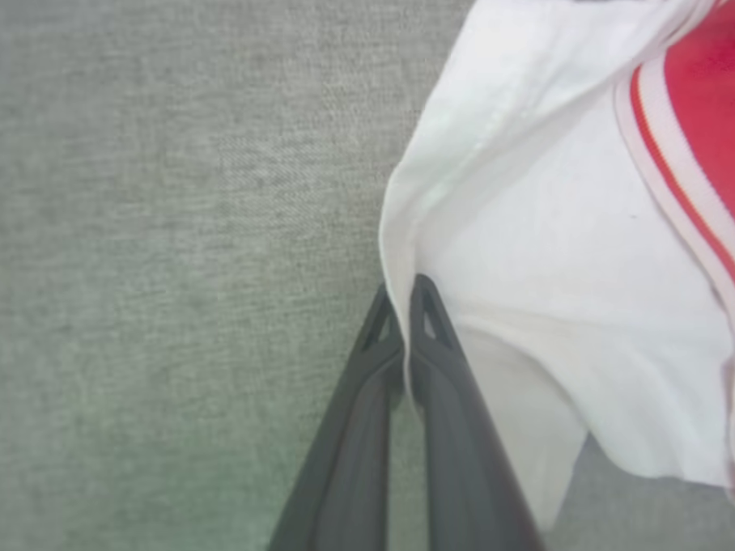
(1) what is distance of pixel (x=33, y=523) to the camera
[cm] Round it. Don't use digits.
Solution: Eleven centimetres
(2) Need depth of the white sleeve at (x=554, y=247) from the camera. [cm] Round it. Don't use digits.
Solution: Ten centimetres
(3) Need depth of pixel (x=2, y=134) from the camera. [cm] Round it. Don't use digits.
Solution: Eleven centimetres
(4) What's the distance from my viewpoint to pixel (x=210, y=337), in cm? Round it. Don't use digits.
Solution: Ten centimetres
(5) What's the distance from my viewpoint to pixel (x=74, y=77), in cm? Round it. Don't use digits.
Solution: Eleven centimetres
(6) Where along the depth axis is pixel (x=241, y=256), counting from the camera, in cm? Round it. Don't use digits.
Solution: Ten centimetres
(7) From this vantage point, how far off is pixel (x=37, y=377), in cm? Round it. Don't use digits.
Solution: Eleven centimetres
